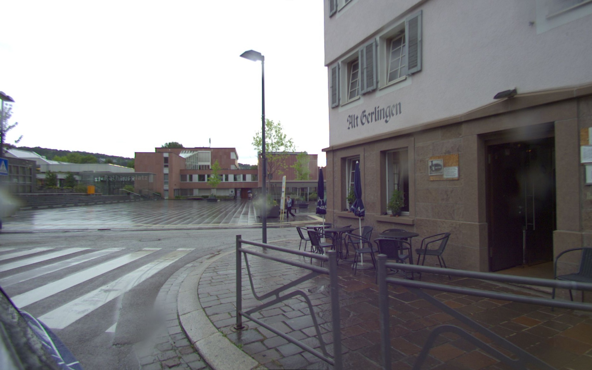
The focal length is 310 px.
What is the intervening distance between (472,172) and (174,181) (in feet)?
219

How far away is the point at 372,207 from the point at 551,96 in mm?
3824

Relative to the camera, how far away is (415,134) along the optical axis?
247 inches

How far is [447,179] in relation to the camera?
220 inches

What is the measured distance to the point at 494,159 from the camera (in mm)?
5201

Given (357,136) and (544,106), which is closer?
(544,106)

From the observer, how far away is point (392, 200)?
7.29m

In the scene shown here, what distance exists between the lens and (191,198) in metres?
71.0

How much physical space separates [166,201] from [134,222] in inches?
1813

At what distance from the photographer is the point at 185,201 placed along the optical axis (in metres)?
68.0

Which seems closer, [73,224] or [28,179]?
[73,224]

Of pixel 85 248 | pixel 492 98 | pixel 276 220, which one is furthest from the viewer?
pixel 276 220

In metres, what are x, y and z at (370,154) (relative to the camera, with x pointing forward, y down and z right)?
(7.46, -0.69, 1.91)

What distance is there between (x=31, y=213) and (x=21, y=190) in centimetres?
1243

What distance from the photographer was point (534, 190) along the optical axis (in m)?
5.77

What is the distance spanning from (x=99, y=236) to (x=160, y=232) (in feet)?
9.70

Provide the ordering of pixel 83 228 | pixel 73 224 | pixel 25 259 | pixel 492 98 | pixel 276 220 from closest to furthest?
pixel 492 98 → pixel 25 259 → pixel 83 228 → pixel 73 224 → pixel 276 220

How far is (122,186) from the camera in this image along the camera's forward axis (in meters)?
53.9

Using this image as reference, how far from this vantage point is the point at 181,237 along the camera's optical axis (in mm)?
13328

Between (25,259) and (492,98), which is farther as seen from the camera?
(25,259)

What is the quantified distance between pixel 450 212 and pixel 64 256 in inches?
372

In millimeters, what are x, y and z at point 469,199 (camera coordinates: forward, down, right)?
(5200, 256, 3013)

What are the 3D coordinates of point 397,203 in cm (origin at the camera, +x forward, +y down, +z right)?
(678, 41, 234)
